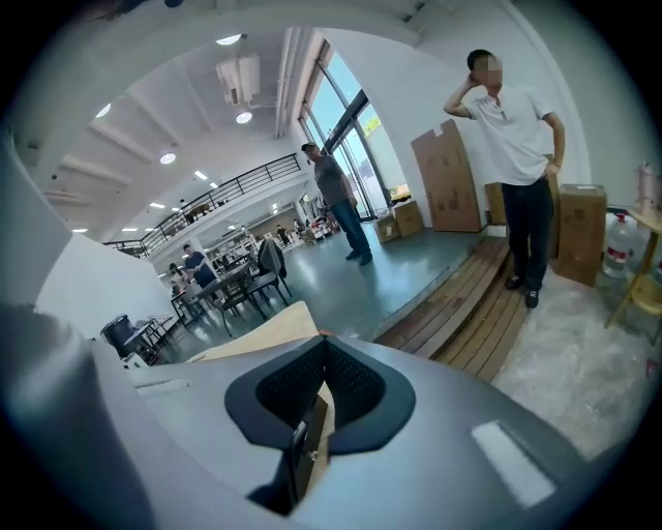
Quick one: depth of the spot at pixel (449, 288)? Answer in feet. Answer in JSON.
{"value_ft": 3.4}

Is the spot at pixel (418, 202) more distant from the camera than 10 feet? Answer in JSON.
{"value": false}

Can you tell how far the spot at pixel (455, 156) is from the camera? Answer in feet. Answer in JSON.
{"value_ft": 3.8}

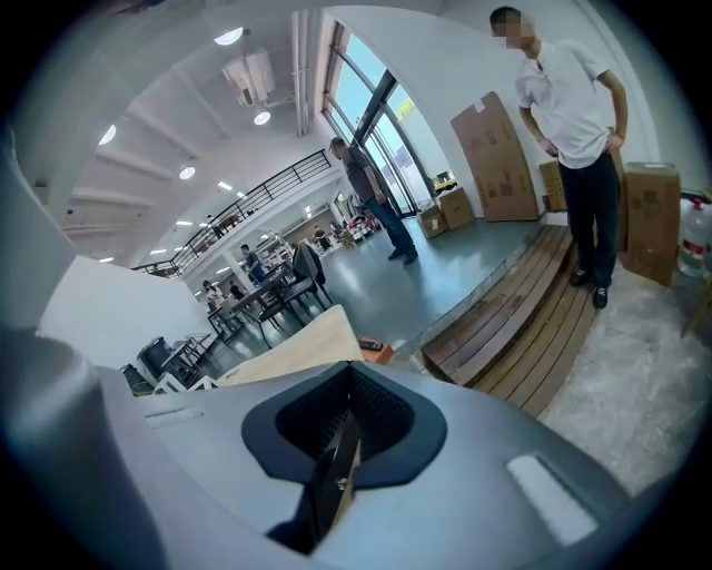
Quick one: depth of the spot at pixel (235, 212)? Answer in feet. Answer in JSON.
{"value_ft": 16.8}

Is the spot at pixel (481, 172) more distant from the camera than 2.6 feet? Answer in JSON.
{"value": true}

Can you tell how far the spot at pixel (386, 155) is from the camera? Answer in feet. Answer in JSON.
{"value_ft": 10.3}

